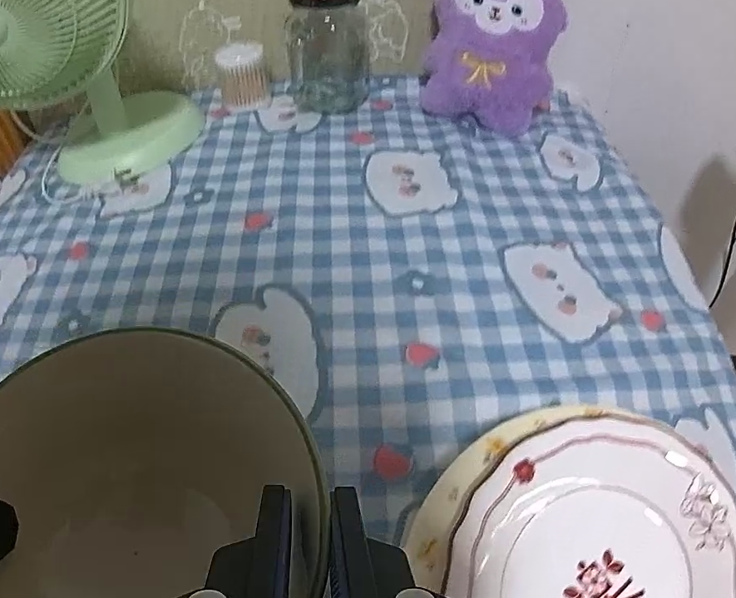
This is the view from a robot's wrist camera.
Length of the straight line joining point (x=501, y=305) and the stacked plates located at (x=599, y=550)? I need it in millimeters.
Roughly 185 mm.
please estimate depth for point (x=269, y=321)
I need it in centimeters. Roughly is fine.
Roughly 35 cm.
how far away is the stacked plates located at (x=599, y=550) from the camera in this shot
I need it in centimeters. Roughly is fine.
Roughly 22 cm.
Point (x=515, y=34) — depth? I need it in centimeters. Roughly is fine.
Roughly 45 cm.
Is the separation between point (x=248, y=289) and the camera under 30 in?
Yes.
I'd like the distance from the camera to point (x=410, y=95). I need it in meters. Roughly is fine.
Roughly 0.56 m.
